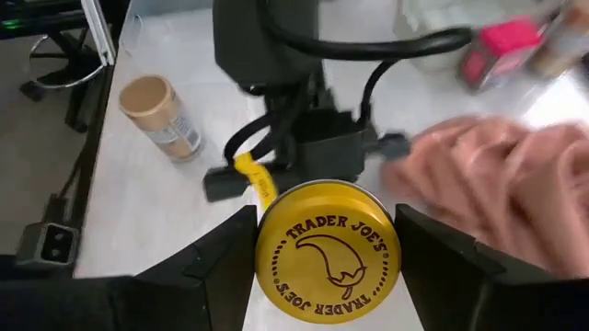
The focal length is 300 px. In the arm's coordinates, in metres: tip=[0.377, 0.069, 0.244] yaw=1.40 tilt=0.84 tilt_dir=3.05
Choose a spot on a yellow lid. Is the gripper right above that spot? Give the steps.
Yellow lid: at (328, 248)
Spot straight below the gripper: (330, 217)
Gap right in the picture ~ -0.002 m
Gap up in the picture ~ -0.014 m
Picture right, in the arm's axes = (cos(yaw), sin(yaw)) = (cos(1.40), sin(1.40)) = (0.170, 0.985)
Picture up, in the arm's axes = (-sin(yaw), cos(yaw)) = (-0.985, 0.170)
Move = gap right * picture right + gap up * picture up = -0.002 * (0.170, 0.985) + (-0.014) * (-0.985, 0.170) = (0.013, -0.004) m
Goal = tip + move = (0.377, 0.069) + (0.013, -0.004) = (0.390, 0.065) m
Distance to move = sqrt(0.013**2 + (-0.004)**2) = 0.014 m
Lined up (within 0.02 m)? 0.014 < 0.02, so yes
